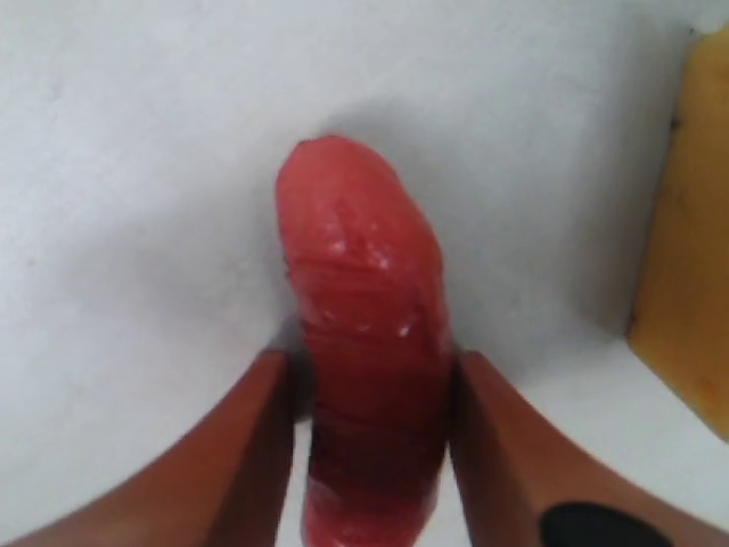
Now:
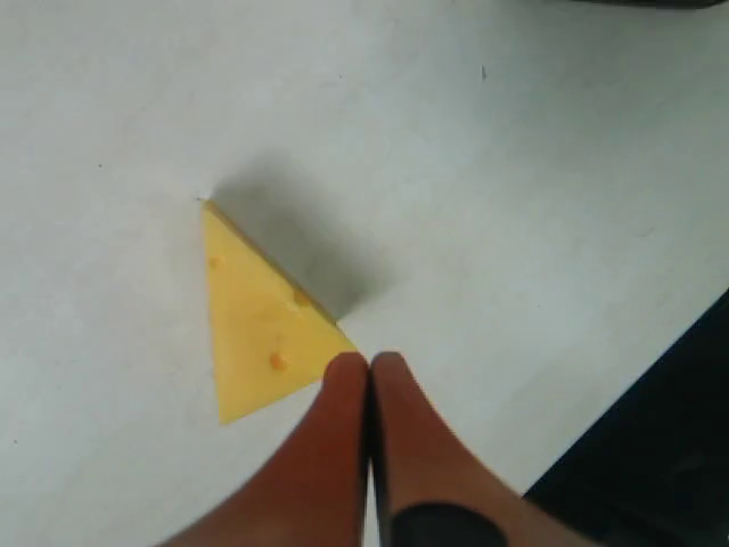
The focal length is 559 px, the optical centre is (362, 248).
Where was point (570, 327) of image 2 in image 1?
out of view
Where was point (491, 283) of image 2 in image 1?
out of view
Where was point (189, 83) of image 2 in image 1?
out of view
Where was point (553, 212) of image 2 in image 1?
out of view
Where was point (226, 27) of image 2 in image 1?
out of view
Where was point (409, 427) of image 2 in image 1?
on the gripper
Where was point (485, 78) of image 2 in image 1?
out of view
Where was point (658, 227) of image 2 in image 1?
out of view
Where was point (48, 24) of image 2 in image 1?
out of view
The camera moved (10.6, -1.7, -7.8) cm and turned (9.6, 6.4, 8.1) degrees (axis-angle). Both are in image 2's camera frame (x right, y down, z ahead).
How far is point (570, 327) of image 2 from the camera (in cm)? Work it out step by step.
Match in image 1: out of view, so can't triangulate
Depth by eye: about 24.8 cm
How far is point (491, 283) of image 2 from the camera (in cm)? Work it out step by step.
Match in image 1: out of view, so can't triangulate
Depth by eye: about 23.2 cm
